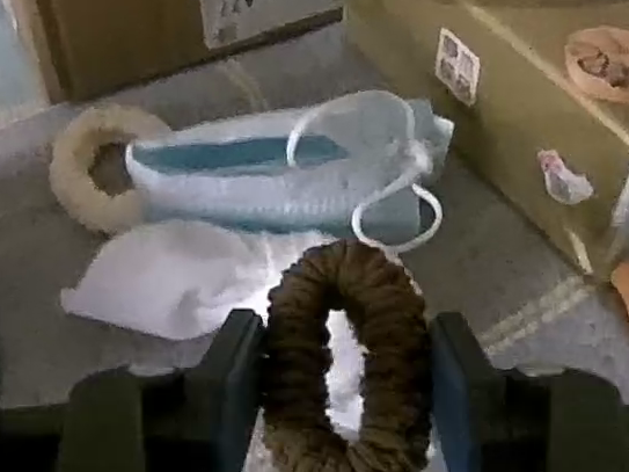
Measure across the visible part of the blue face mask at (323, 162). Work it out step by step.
True size ≈ 7.9 cm
Edges: (148, 140), (435, 177)
Apparent size = √((435 − 148)² + (177 − 140)²) = 289 px
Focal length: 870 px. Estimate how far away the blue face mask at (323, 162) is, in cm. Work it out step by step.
Distance from the camera = focal length × true size / apparent size = 870 × 7.9 / 289 = 23.8 cm
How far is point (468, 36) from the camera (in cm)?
24.5
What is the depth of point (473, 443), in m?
0.098
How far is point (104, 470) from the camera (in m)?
0.077
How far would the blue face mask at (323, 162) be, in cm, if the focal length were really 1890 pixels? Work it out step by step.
Distance from the camera = focal length × true size / apparent size = 1890 × 7.9 / 289 = 51.7 cm
